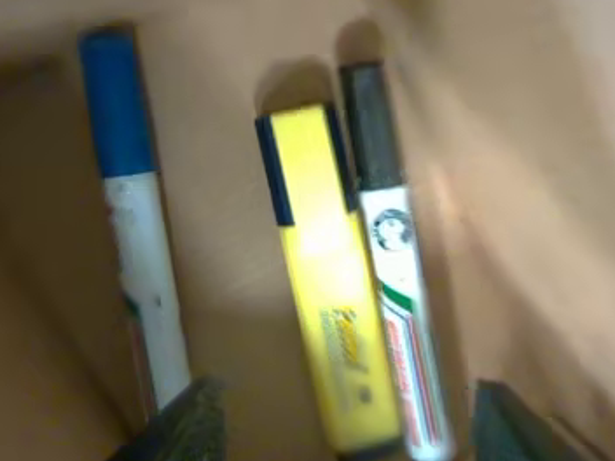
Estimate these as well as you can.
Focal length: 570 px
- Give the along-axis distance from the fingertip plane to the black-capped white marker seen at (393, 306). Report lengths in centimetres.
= 7.9
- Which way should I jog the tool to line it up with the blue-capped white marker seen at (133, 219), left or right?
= left
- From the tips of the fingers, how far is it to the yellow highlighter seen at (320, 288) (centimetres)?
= 8.2
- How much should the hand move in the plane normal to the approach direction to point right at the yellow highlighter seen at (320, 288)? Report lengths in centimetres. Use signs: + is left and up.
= [1.0, -2.7]
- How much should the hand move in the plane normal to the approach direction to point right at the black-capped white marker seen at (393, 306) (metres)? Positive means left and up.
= [-0.013, -0.035]
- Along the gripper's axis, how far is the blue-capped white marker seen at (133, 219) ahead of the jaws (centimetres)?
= 7.4
